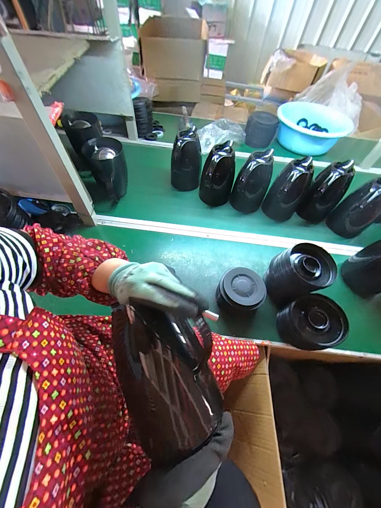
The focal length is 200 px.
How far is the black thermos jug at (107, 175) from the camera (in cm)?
70.2
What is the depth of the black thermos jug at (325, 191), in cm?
72.7
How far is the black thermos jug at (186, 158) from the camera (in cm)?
79.2
